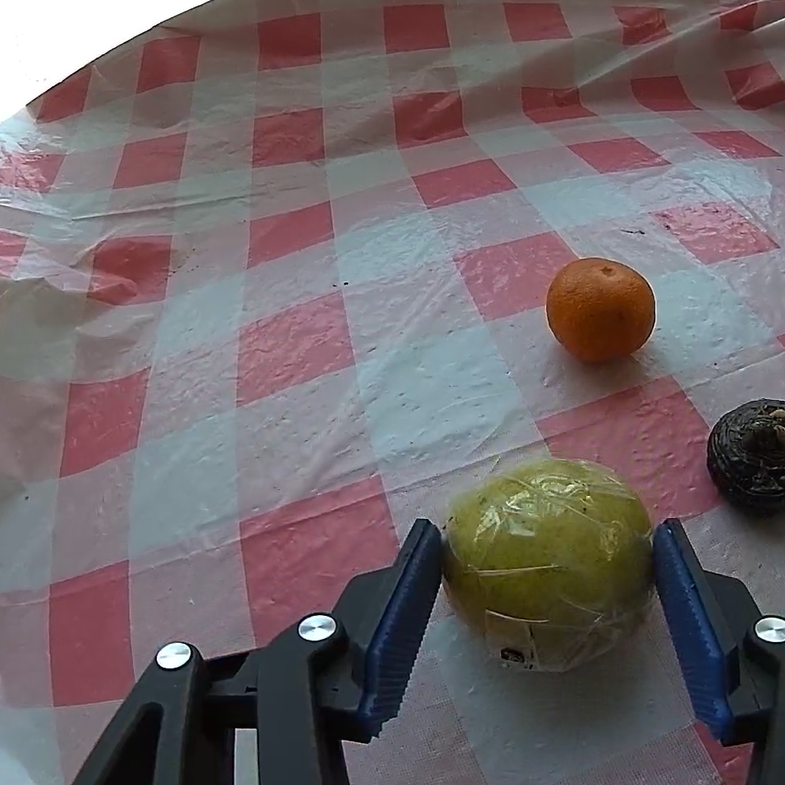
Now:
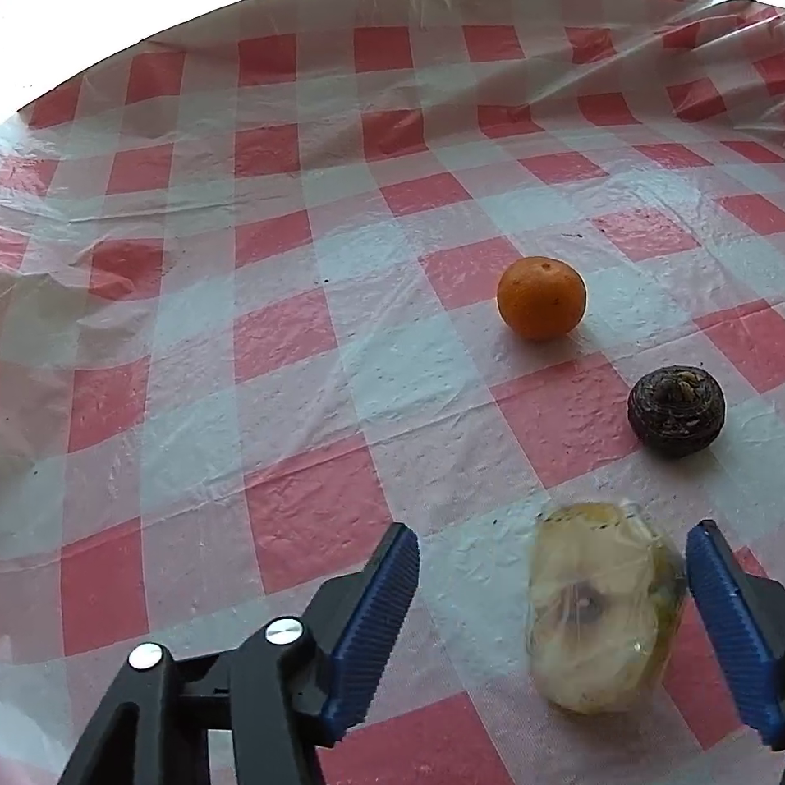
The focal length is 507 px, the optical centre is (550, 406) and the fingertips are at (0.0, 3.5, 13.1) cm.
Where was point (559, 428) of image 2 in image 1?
[622, 476]
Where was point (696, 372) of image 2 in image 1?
out of view
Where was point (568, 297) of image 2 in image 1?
[634, 309]
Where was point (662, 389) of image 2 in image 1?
[752, 434]
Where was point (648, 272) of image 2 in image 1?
[722, 277]
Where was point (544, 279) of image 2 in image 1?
[606, 287]
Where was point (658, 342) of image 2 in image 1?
[739, 365]
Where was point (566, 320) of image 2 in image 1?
[631, 338]
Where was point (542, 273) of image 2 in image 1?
[602, 279]
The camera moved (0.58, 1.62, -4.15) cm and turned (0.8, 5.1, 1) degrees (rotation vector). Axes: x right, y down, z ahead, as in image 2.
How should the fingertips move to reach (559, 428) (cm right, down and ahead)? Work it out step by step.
Same point in image 1: (622, 476)
Lens distortion: small
Without the rotation = (622, 476) rotated by (-0.8, -5.1, -1) degrees = (578, 482)
Shift in y = 482 − 428 = 54 px
Pixels from centre = 482 − 406 = 76 px
Depth = (focal length × move down − pixels from centre × move ahead) ÷ shift = (507 × 1.62 − 76 × (-4.15)) ÷ 54 = (821.34 − (-315.4)) ÷ 54 = 1136.74 ÷ 54 = 21.1 cm
Right of the camera = (x − centre x) × depth ÷ focal length = (559 − 550) × 21.1 ÷ 507 = 0.4 cm
Down from the camera = (y − centre y) × depth ÷ focal length = (428 − 406) × 21.1 ÷ 507 = 0.9 cm
From the fingertips = (right, down, depth) − fingertips = (0.4, 0.9, 21.1) − (0.0, 3.5, 13.1) = (0.4, -2.6, 8.0) cm
Between the fingers? no
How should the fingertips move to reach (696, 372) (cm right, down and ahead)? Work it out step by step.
Same point in image 1: out of view, so can't triangulate
Depth by eye ≈ 20.5 cm
Right of the camera ≈ 6.1 cm
Down from the camera ≈ -1.4 cm
From the fingertips = (right, down, depth) − fingertips = (6.1, -1.4, 20.5) − (0.0, 3.5, 13.1) = (6.1, -4.9, 7.4) cm
Between the fingers? no
